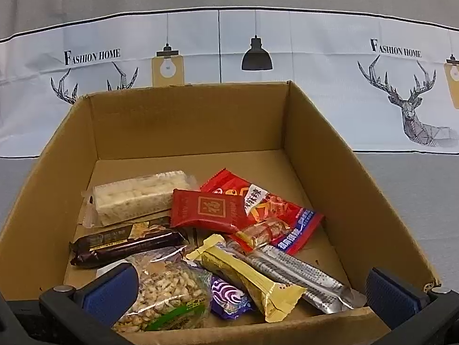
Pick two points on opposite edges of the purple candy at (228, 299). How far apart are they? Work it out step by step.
Real span ≈ 2.6 cm
Edges: (219, 316), (236, 287)
Apparent span = √((236 - 219)² + (316 - 287)²) = 34 px
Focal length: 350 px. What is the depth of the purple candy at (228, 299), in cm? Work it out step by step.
Distance = focal length · real span / apparent span = 350 · 2.6 / 34 = 26.8 cm
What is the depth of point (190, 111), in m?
0.45
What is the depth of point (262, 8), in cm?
61.7
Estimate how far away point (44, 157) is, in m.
0.29
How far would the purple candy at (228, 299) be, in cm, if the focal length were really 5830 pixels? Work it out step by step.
Distance = focal length · real span / apparent span = 5830 · 2.6 / 34 = 445.8 cm
